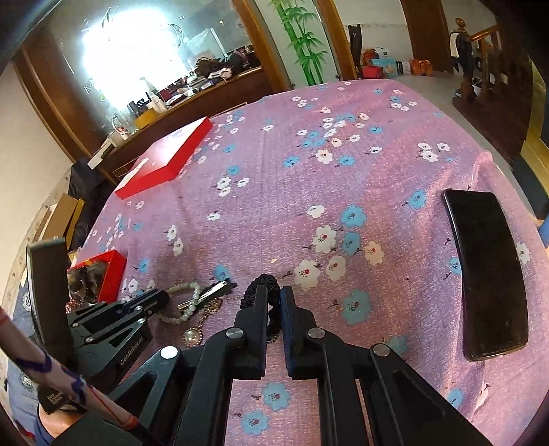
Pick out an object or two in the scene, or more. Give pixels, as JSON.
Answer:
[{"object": "black scrunchie", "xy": [263, 285]}]

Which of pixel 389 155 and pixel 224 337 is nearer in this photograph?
pixel 224 337

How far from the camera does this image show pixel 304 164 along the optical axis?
26.0 centimetres

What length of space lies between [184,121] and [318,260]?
31.29 inches

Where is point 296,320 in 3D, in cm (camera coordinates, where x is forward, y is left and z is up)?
(8.8, -1.1, -3.7)

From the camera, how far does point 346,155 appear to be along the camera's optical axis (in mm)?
246

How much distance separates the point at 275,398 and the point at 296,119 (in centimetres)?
41.9

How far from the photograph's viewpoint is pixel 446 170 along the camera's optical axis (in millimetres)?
169

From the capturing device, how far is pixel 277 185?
0.26 m

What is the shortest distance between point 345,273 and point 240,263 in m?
0.10

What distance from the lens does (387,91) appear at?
330 mm

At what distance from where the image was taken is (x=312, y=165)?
0.25 meters

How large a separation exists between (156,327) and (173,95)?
3.231 feet

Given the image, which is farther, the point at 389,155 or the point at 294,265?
the point at 389,155

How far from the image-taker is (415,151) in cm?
20.8

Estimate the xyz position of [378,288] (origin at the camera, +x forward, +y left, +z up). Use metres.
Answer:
(0.142, -0.082, -0.039)

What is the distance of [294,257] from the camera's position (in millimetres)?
187

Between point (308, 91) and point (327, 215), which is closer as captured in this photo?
point (327, 215)
